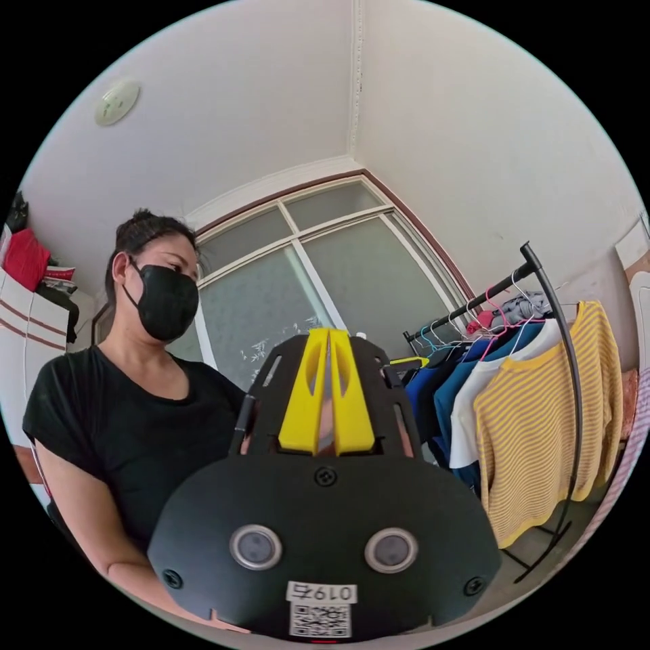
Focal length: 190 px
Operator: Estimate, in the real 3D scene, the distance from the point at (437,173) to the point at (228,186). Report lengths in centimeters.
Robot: It comes to 197.8 centimeters.
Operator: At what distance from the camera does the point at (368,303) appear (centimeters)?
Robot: I'd estimate 144.1 centimeters.
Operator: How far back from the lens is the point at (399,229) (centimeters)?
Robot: 162.3 centimeters.
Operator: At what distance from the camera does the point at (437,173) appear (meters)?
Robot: About 1.046 meters.
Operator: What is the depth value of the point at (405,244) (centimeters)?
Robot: 158.7 centimeters.
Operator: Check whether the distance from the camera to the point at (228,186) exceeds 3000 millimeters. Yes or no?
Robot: no
